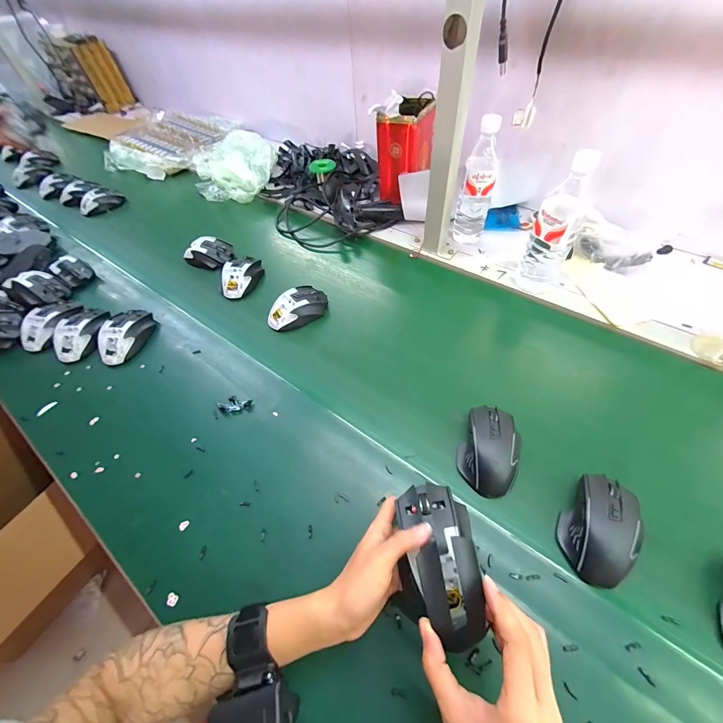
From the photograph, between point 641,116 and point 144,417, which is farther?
point 641,116

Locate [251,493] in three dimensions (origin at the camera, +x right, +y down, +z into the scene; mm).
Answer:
(-142, 171, 425)

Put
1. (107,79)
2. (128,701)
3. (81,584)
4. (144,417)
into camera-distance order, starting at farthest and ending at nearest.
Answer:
(107,79)
(81,584)
(144,417)
(128,701)

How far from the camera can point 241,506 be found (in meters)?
0.416

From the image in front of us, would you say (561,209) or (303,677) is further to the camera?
(561,209)

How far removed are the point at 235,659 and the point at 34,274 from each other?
2.588 feet

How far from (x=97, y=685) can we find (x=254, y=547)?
0.515 feet

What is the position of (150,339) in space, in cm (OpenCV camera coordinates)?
(-38.7, -4.2, 60.0)

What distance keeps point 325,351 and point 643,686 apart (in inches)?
22.05

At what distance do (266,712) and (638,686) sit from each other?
332 millimetres

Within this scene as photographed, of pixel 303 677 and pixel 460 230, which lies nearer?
pixel 303 677

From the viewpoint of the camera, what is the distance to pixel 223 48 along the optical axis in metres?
1.074

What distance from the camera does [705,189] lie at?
590mm

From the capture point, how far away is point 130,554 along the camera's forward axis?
388mm

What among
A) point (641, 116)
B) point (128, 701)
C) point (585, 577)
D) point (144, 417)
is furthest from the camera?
point (641, 116)

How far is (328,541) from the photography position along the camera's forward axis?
387 millimetres

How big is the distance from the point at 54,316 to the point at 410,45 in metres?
0.919

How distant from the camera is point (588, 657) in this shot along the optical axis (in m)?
0.314

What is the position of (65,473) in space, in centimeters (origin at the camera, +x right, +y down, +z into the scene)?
(-41.2, 15.5, 45.7)

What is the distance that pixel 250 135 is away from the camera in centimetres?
95.1

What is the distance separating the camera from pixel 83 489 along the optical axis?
1.461 ft

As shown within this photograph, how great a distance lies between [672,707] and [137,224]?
129.2 cm

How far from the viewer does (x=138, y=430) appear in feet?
1.617
